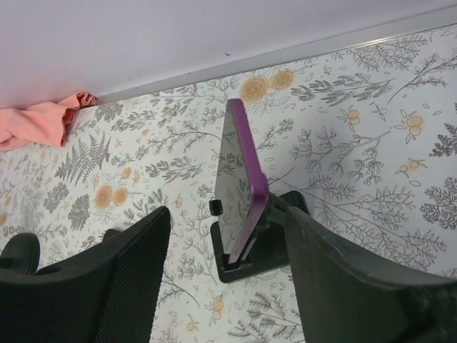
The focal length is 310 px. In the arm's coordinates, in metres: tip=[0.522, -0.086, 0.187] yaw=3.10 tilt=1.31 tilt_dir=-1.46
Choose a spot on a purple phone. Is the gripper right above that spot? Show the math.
Purple phone: pixel (242, 184)
Where the gripper would land: (248, 222)
Offset right in the image: about 0.000 m
Offset up in the image: about 0.021 m
Image right, in the arm's axes = (cos(yaw), sin(yaw)) = (cos(3.10), sin(3.10)) = (-0.999, 0.042)
Image up, in the arm's axes = (-sin(yaw), cos(yaw)) = (-0.042, -0.999)
Move = offset right * image right + offset up * image up = 0.000 * (-0.999, 0.042) + 0.021 * (-0.042, -0.999) = (-0.001, -0.021) m
New position = tip + move = (0.522, -0.086) + (-0.001, -0.021) = (0.521, -0.107) m
Length of the move = sqrt((-0.001)^2 + (-0.021)^2) = 0.021 m
Lined up (within 0.02 m)? 0.021 >= 0.02, so no
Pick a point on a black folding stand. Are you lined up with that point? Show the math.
Black folding stand: pixel (267, 257)
Where the gripper would land: (248, 222)
Offset right in the image: about -0.056 m, ignoring height (the point only appears right of the landing spot because of the viewpoint)
Offset up in the image: about 0.003 m
Image right, in the arm's axes = (cos(yaw), sin(yaw)) = (cos(3.10), sin(3.10)) = (-0.999, 0.042)
Image up, in the arm's axes = (-sin(yaw), cos(yaw)) = (-0.042, -0.999)
Move = offset right * image right + offset up * image up = -0.056 * (-0.999, 0.042) + 0.003 * (-0.042, -0.999) = (0.056, -0.005) m
New position = tip + move = (0.522, -0.086) + (0.056, -0.005) = (0.578, -0.091) m
Length of the move = sqrt(0.056^2 + (-0.005)^2) = 0.056 m
Lined up (within 0.02 m)? 0.056 >= 0.02, so no
